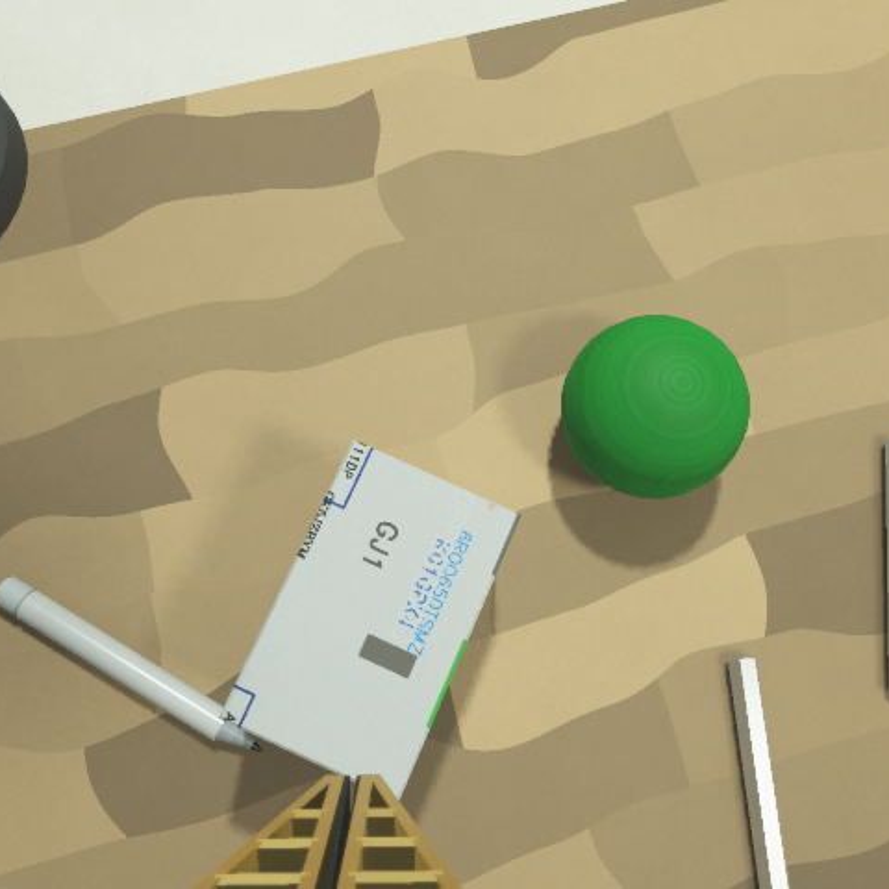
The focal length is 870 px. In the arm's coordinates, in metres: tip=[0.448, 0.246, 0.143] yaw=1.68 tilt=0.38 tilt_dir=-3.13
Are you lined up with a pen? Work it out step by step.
Pen: at (119, 662)
Going straight down, the gripper lands at: (372, 731)
Offset right in the image ≈ -0.078 m
Offset up in the image ≈ 0.017 m
Image right, in the arm's axes = (cos(yaw), sin(yaw)) = (cos(1.68), sin(1.68)) = (-0.109, 0.994)
Image up, in the arm's axes = (-sin(yaw), cos(yaw)) = (-0.994, -0.109)
Move = offset right × image right + offset up × image up = -0.078 × (-0.109, 0.994) + 0.017 × (-0.994, -0.109) = (-0.008, -0.079) m
Target = tip + move = (0.448, 0.246) + (-0.008, -0.079) = (0.440, 0.167) m
Distance to move = √((-0.008)² + (-0.079)²) = 0.079 m
Lined up (within 0.02 m)? 0.079 ≥ 0.02, so no
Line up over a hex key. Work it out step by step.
Hex key: at (758, 773)
Going straight down, the gripper lands at: (372, 731)
Offset right in the image ≈ 0.118 m
Offset up in the image ≈ -0.019 m
Image right, in the arm's axes = (cos(yaw), sin(yaw)) = (cos(1.68), sin(1.68)) = (-0.109, 0.994)
Image up, in the arm's axes = (-sin(yaw), cos(yaw)) = (-0.994, -0.109)
Move = offset right × image right + offset up × image up = 0.118 × (-0.109, 0.994) + (-0.019) × (-0.994, -0.109) = (0.006, 0.119) m
Target = tip + move = (0.448, 0.246) + (0.006, 0.119) = (0.454, 0.365) m
Distance to move = √(0.006² + 0.119²) = 0.119 m
Lined up to begin with (within 0.02 m)? 0.119 ≥ 0.02, so no
